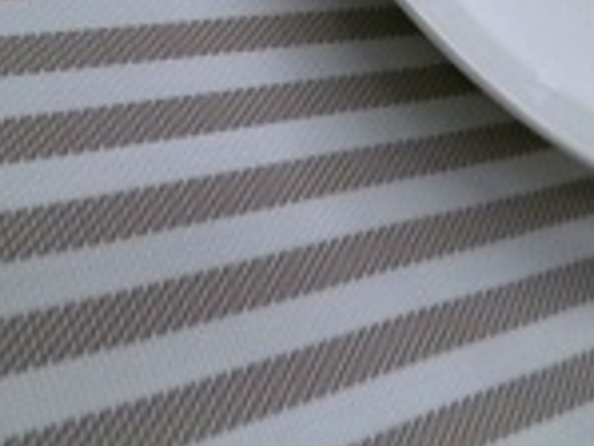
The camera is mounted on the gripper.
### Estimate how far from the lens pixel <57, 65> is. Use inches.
~7.9 inches

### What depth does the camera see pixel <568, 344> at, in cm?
~23.0 centimetres

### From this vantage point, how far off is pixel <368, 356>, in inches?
~7.9 inches

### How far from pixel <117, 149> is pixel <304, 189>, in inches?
~1.9 inches

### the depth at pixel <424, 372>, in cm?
~20.6 centimetres

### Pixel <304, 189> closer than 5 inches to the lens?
No

